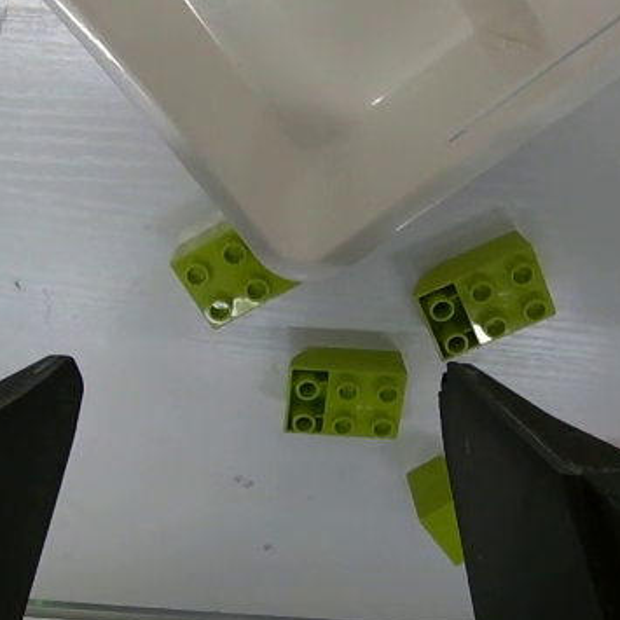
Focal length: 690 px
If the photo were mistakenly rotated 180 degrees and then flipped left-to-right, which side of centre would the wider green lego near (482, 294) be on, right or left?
Right.
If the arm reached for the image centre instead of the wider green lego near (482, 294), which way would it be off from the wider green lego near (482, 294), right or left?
Left.
